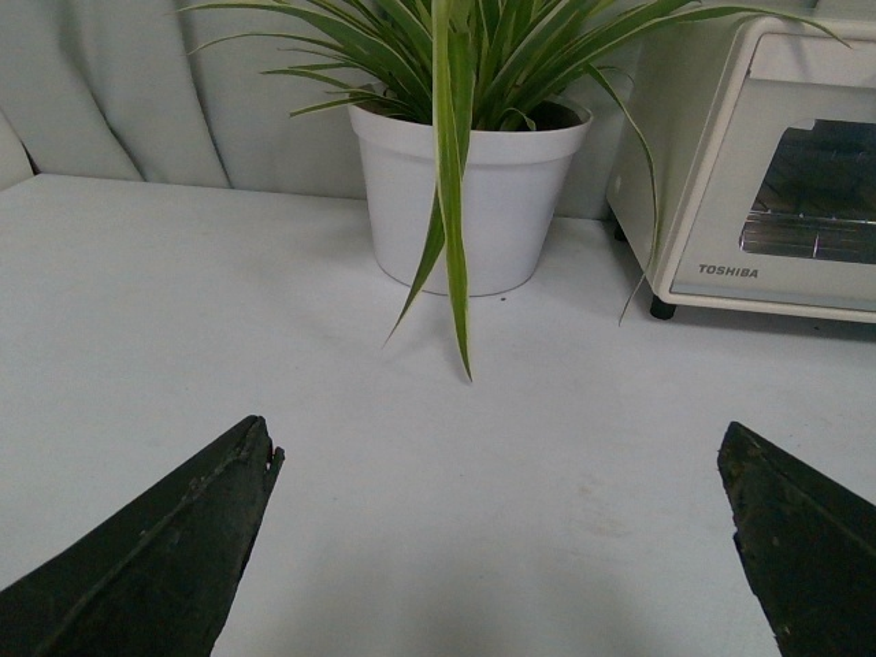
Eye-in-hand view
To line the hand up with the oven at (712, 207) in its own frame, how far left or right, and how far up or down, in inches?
right 6.4 / down 1.3
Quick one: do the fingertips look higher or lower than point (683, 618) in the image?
higher
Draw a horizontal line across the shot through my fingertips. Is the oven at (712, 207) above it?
yes
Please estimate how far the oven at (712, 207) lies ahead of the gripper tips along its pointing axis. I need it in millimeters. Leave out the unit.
258
